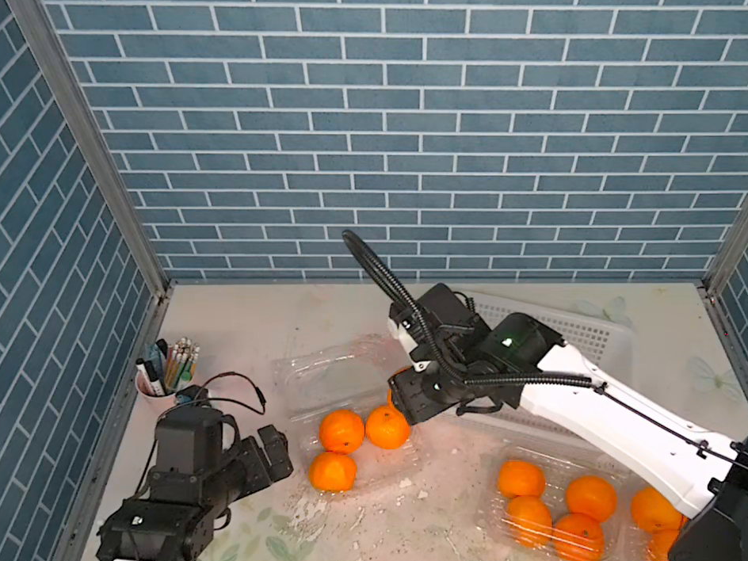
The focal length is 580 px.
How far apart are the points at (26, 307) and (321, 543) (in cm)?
55.5
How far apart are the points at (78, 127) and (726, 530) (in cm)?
106.9
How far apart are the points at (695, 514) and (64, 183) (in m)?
1.00
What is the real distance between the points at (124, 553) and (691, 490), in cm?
48.2
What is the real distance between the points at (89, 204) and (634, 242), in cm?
103.2
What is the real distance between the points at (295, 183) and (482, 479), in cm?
62.7
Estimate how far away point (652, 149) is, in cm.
102.7
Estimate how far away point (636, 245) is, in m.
1.20
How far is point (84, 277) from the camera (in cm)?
100.0
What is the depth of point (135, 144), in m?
1.02
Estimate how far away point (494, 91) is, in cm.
94.3
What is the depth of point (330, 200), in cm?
111.2
